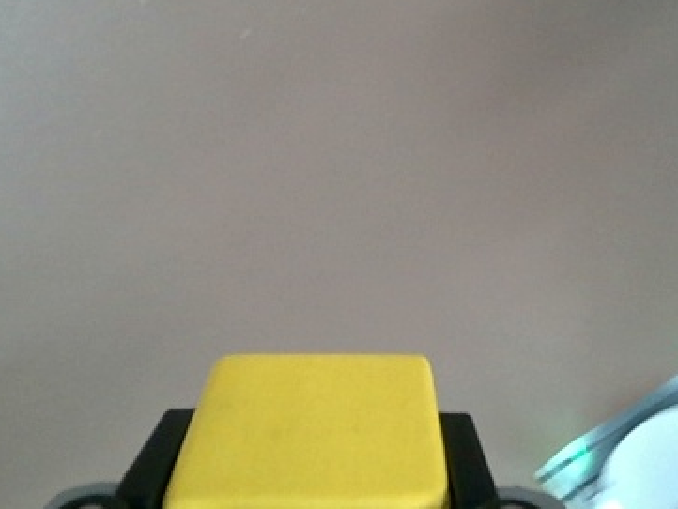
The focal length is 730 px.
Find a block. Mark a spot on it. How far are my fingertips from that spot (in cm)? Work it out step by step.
Where the fingertips would meet: pixel (323, 453), depth: about 16.4 cm
Block: pixel (307, 489), depth: about 12.8 cm
Forward = object depth - fingertip depth = 12.8 - 16.4 = -3.6 cm
Right of the fingertips: about -0.1 cm
Down from the fingertips: about -0.6 cm
Straight-line distance = sqrt(forward^2 + right^2 + down^2) = sqrt((-3.6)^2 + (-0.1)^2 + (-0.6)^2) = 3.7 cm
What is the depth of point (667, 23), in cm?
51.3
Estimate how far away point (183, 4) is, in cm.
46.7
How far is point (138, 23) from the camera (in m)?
0.468
